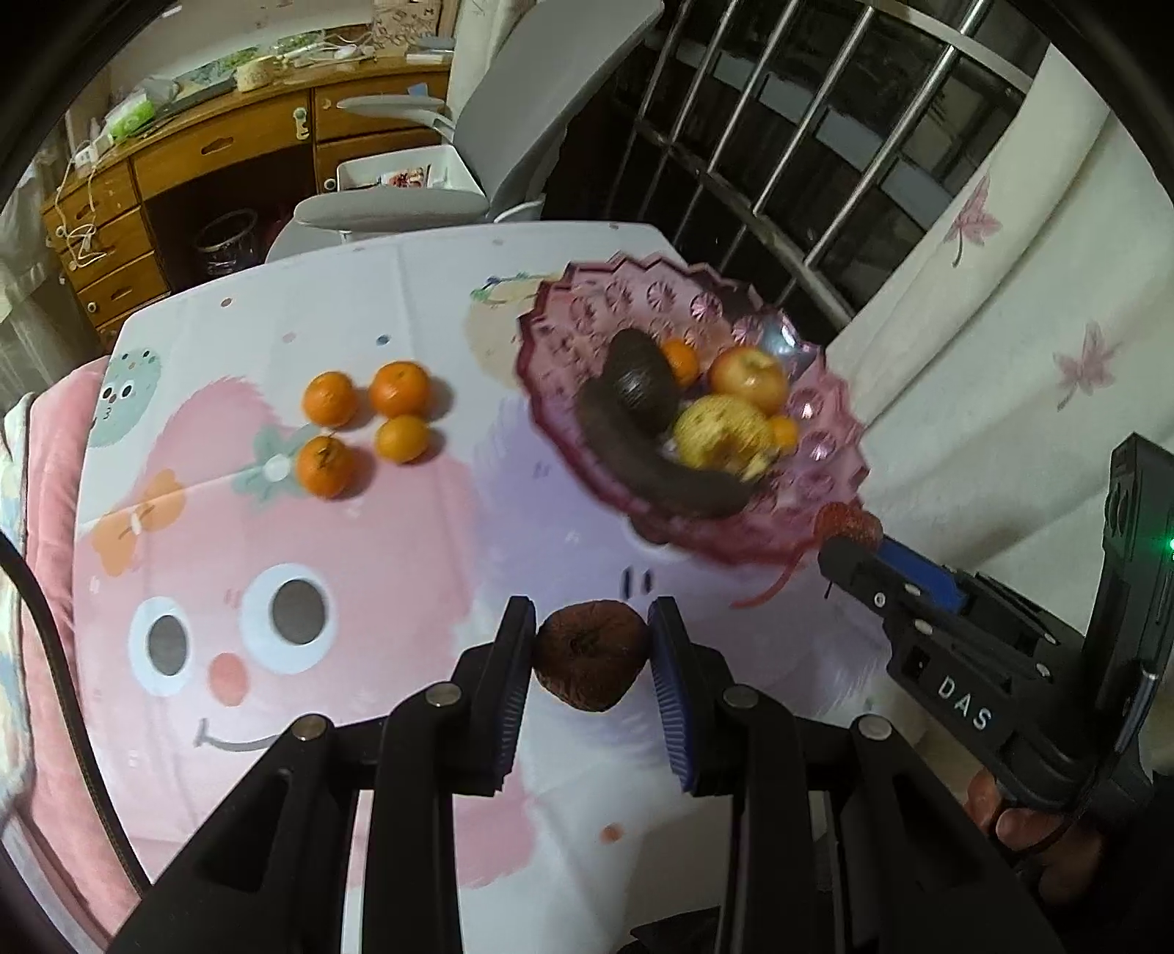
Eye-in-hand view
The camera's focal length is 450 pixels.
(1) gripper aperture needed for the dark brown round fruit at (588, 647)?
Solution: 0.028 m
(2) Distance of the avocado at (637, 372) from the lens?
Solution: 0.298 m
(3) Checking: how far is the apple at (743, 372) from the dark brown round fruit at (588, 647)?
Solution: 0.276 m
